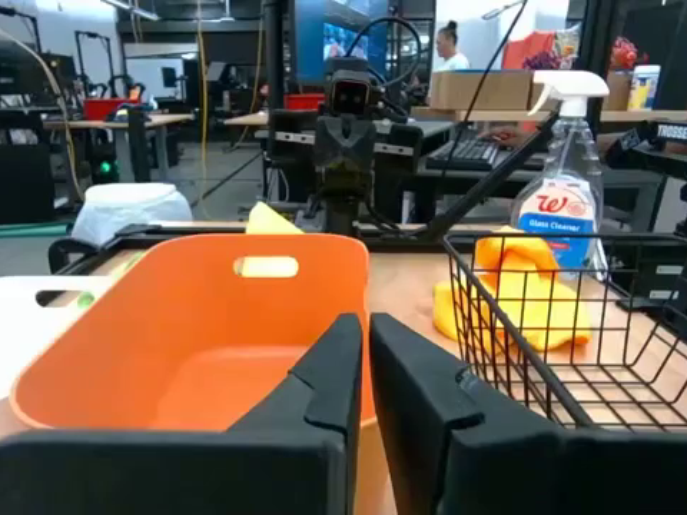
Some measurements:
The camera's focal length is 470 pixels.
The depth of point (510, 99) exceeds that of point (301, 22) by 1.29 meters.
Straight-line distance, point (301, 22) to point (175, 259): 1.03 meters.
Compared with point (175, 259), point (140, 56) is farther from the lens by 4.36 meters.
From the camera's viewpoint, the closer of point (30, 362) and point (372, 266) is point (30, 362).
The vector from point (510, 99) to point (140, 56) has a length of 3.98 meters.
